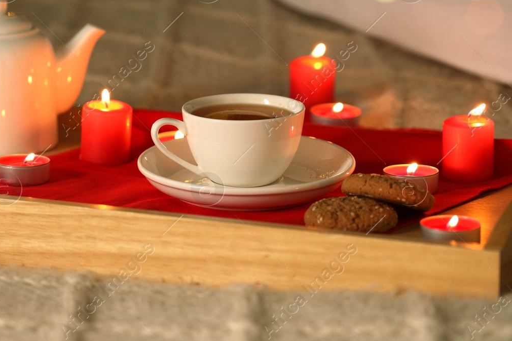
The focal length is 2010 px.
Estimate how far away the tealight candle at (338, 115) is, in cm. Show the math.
Edges: (309, 110), (361, 113)
Actual span ≈ 4.1 cm
Span in pixels = √((361 − 309)² + (113 − 110)²) = 52 px
Distance = focal length × actual span / span in pixels = 2010 × 4.1 / 52 = 158.5 cm
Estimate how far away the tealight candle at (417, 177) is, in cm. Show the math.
Edges: (384, 168), (437, 190)
Actual span ≈ 4.1 cm
Span in pixels = √((437 − 384)² + (190 − 168)²) = 57 px
Distance = focal length × actual span / span in pixels = 2010 × 4.1 / 57 = 144.6 cm
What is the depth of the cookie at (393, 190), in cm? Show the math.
Edges: (343, 181), (434, 201)
Actual span ≈ 6.4 cm
Span in pixels = √((434 − 343)² + (201 − 181)²) = 93 px
Distance = focal length × actual span / span in pixels = 2010 × 6.4 / 93 = 138.3 cm
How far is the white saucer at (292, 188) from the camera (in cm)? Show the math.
Edges: (138, 168), (355, 165)
Actual span ≈ 15.1 cm
Span in pixels = √((355 − 138)² + (168 − 165)²) = 217 px
Distance = focal length × actual span / span in pixels = 2010 × 15.1 / 217 = 139.9 cm
